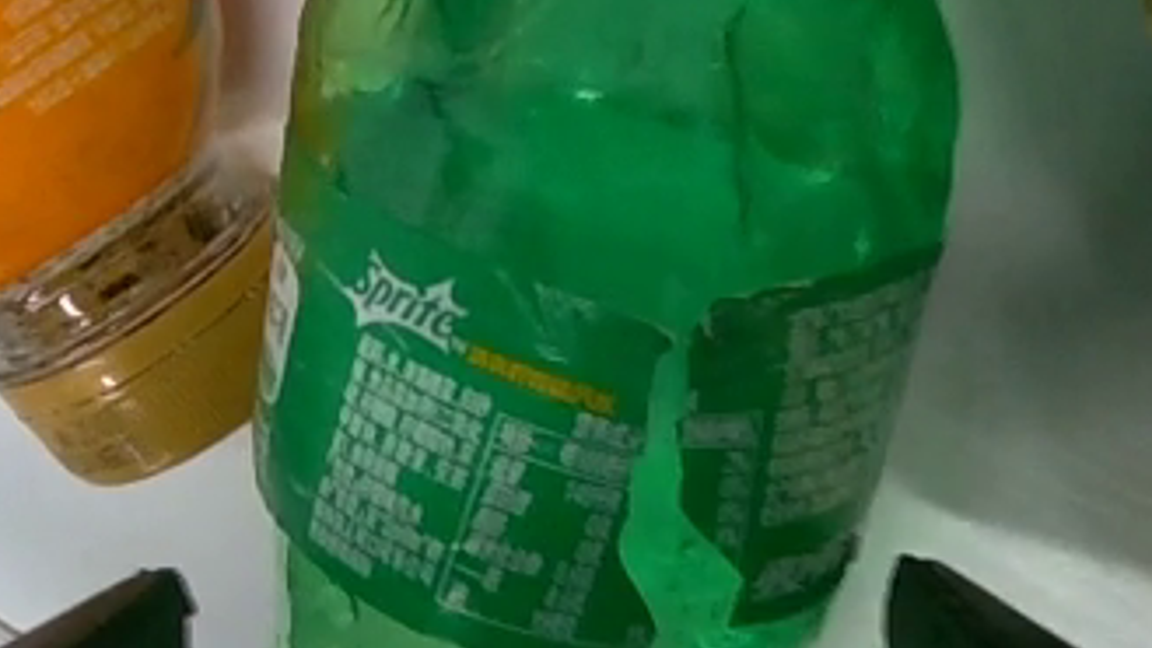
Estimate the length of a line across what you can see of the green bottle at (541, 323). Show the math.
True span ≈ 6.1 cm
Edges: (270, 291), (910, 367)
Apparent span = √((910 − 270)² + (367 − 291)²) = 644 px
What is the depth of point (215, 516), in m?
0.219
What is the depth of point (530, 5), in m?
0.117
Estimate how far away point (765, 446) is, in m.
0.122
